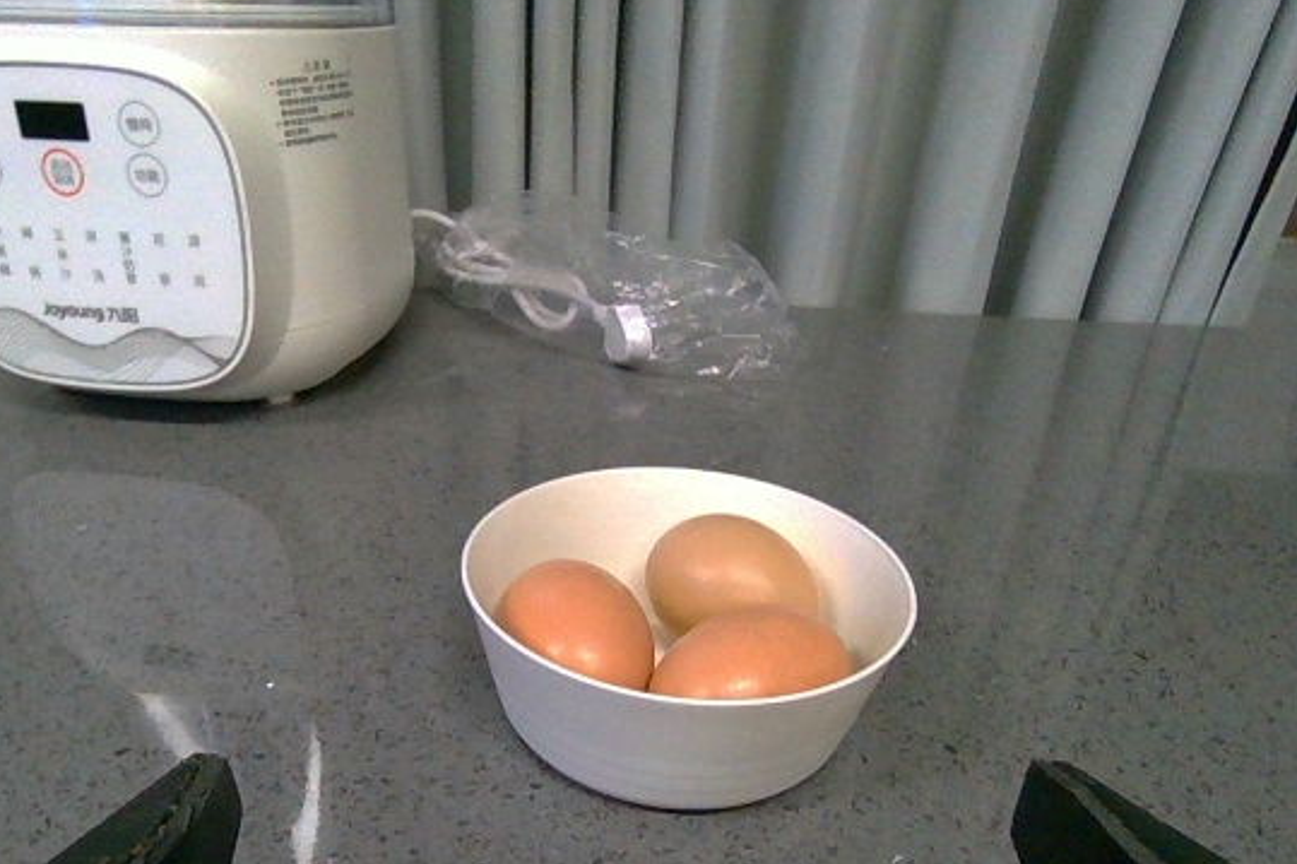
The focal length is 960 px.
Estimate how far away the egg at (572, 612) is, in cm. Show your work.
Real size ≈ 4.3 cm
Edge pixels: (512, 582), (654, 653)
Apparent size = √((654 - 512)² + (653 - 582)²) = 159 px
Distance from the camera = focal length × real size / apparent size = 960 × 4.3 / 159 = 26.0 cm
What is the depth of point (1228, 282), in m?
0.628
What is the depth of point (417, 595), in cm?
32.6
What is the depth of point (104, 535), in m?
0.359
